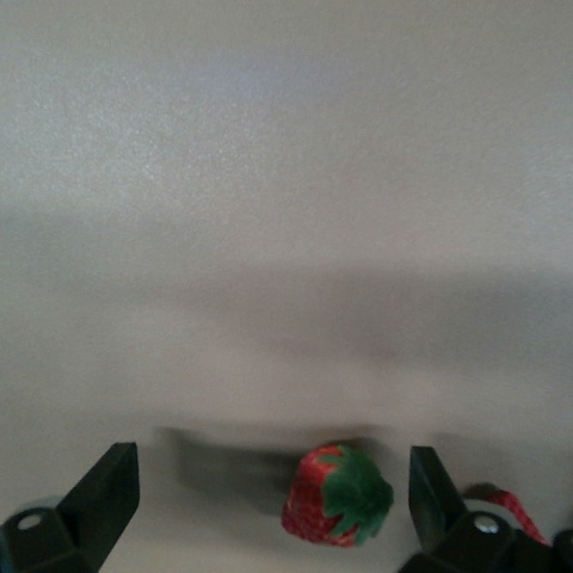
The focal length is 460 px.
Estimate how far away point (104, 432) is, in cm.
16.4
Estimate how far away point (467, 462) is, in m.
0.16
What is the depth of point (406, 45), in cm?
14.4
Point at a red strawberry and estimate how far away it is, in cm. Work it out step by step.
Pixel: (338, 504)
Edges: (323, 544), (357, 451)
Apparent span = √((357 - 323)² + (544 - 451)²) = 99 px
Real span ≈ 3.0 cm
Distance from the camera = focal length · real span / apparent span = 460 · 3.0 / 99 = 13.9 cm
